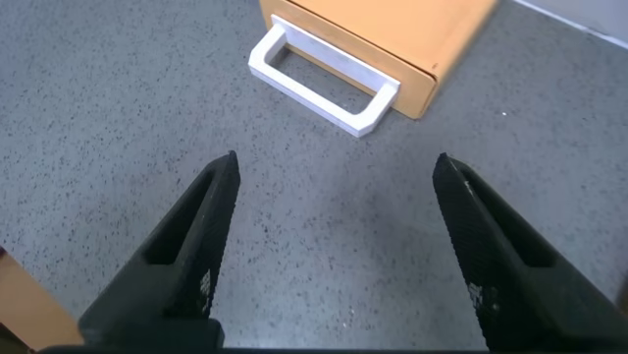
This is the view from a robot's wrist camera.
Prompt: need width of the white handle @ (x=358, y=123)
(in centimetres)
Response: 6.2 cm

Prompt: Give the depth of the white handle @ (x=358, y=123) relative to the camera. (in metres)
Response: 0.291 m

